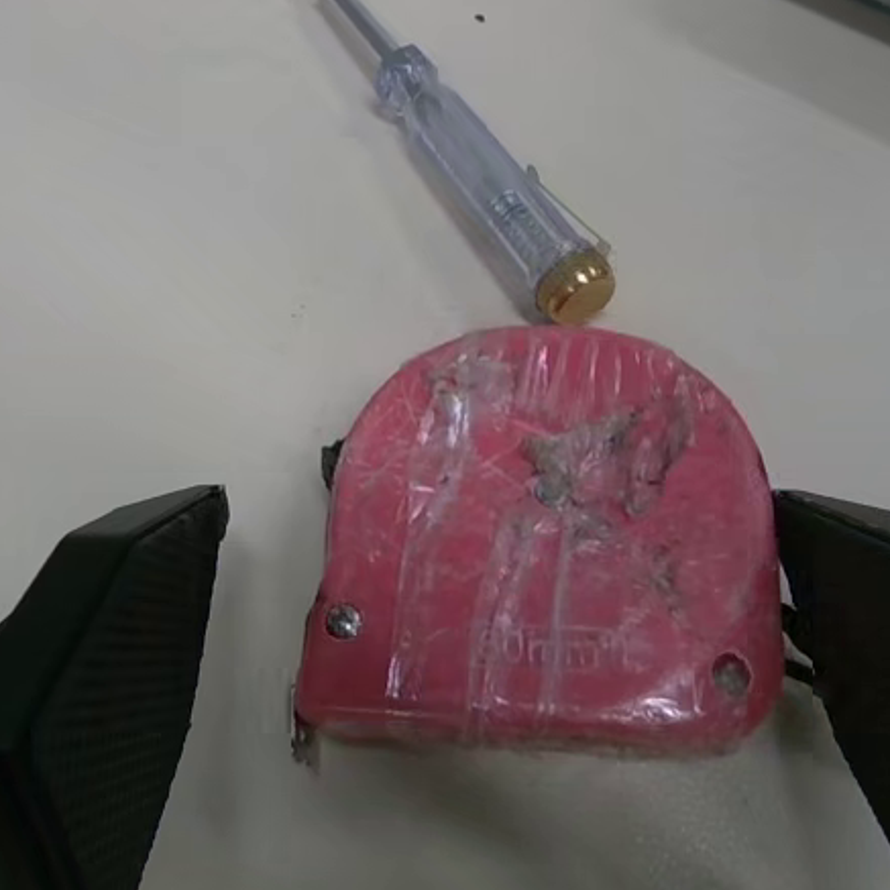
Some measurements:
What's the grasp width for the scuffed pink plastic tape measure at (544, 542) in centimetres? 5.1
